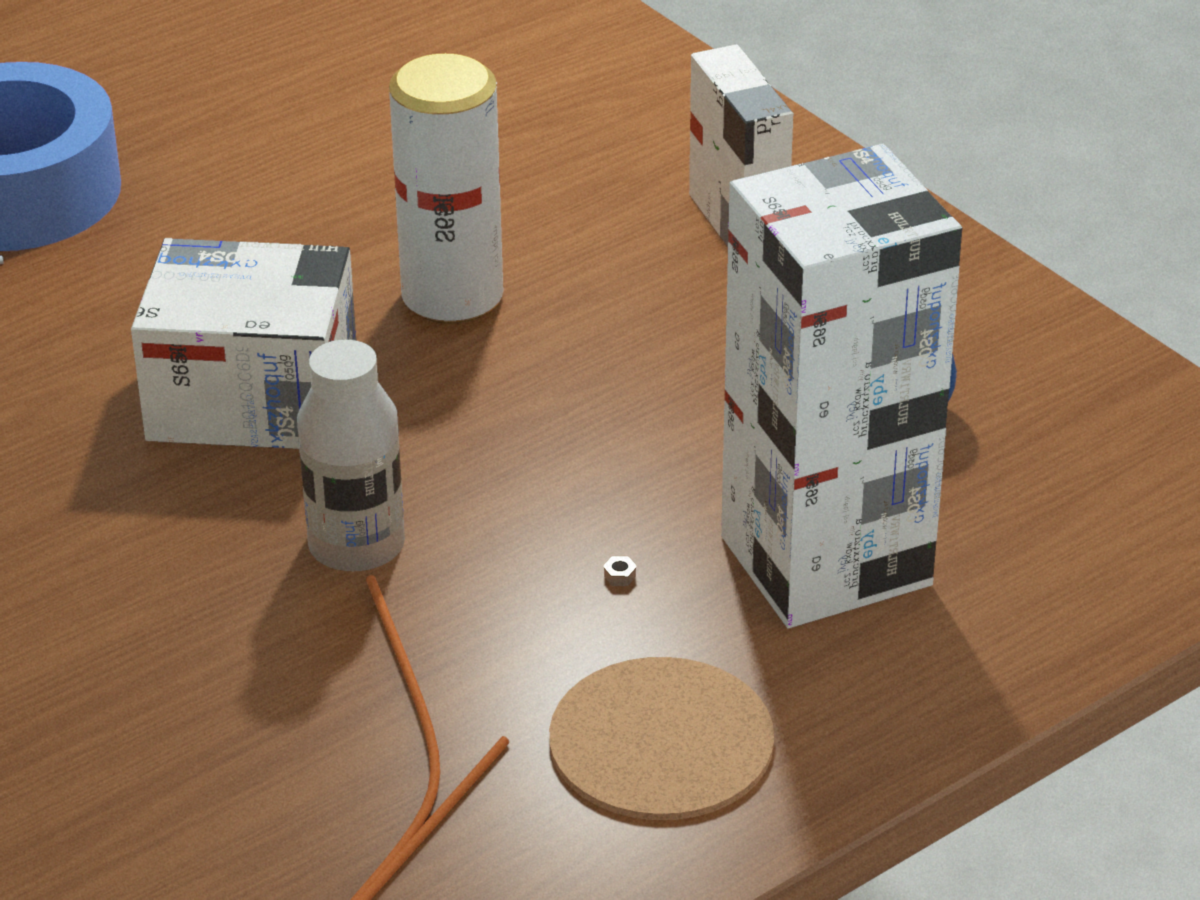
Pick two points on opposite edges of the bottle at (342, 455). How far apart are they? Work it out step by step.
True span ~ 4.5 cm
Opposite edges: (300, 459), (399, 451)
Span in pixels = sqrt((399 - 300)**2 + (459 - 451)**2) = 99 px
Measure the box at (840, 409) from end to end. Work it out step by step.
True span ~ 21.3 cm
Opposite edges: (836, 613), (847, 153)
Span in pixels = sqrt((847 - 836)**2 + (613 - 153)**2) = 460 px
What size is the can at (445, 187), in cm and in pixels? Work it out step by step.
True span ~ 14.0 cm
Opposite edges: (441, 54), (451, 323)
Span in pixels = sqrt((451 - 441)**2 + (323 - 54)**2) = 269 px
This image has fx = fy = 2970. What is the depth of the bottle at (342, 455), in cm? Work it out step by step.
Depth = focal length * true span / span in pixels = 2970 * 4.5 / 99 = 135.0 cm
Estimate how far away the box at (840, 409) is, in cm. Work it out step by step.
Depth = focal length * true span / span in pixels = 2970 * 21.3 / 460 = 137.5 cm
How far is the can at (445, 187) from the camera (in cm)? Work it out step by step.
Depth = focal length * true span / span in pixels = 2970 * 14.0 / 269 = 154.6 cm
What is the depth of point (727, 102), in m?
1.535
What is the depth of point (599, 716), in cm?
129.9
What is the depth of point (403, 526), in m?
1.393
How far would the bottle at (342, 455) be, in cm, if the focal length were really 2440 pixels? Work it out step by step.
Depth = focal length * true span / span in pixels = 2440 * 4.5 / 99 = 110.9 cm
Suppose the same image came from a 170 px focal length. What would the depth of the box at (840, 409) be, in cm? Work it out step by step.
Depth = focal length * true span / span in pixels = 170 * 21.3 / 460 = 7.9 cm
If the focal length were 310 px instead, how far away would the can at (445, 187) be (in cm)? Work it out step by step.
Depth = focal length * true span / span in pixels = 310 * 14.0 / 269 = 16.1 cm
